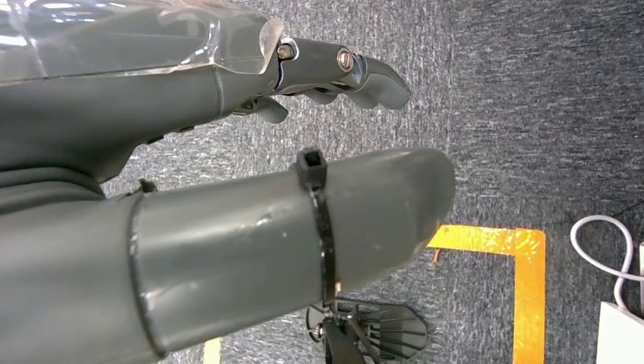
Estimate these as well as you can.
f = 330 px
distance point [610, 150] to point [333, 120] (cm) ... 48.4
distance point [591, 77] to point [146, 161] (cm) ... 102.6
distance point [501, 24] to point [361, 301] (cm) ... 58.6
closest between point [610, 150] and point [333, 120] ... point [610, 150]
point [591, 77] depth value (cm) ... 53.7
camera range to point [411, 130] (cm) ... 64.3
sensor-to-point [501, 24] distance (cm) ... 59.7
